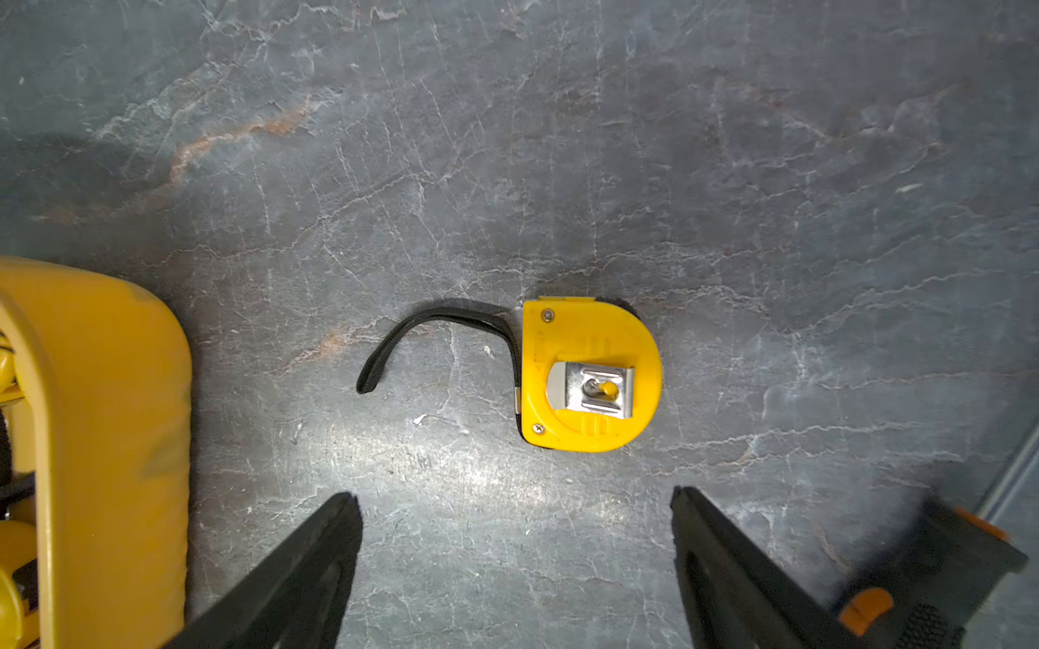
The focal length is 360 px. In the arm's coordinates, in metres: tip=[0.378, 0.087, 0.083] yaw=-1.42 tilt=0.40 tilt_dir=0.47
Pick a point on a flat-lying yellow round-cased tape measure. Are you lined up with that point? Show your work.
Flat-lying yellow round-cased tape measure: pixel (586, 368)
Spot straight below the gripper: (532, 438)
Gap right in the image ≈ 0.021 m
Gap up in the image ≈ 0.029 m
Image right, in the arm's axes = (cos(yaw), sin(yaw)) = (cos(-1.42), sin(-1.42)) = (0.150, -0.989)
Image up, in the arm's axes = (-sin(yaw), cos(yaw)) = (0.989, 0.150)
Move = gap right × image right + gap up × image up = 0.021 × (0.150, -0.989) + 0.029 × (0.989, 0.150) = (0.032, -0.016) m
Goal = tip + move = (0.378, 0.087) + (0.032, -0.016) = (0.410, 0.071) m
Length of the move = √(0.032² + (-0.016)²) = 0.036 m
Lined up (within 0.02 m)? 0.036 ≥ 0.02, so no
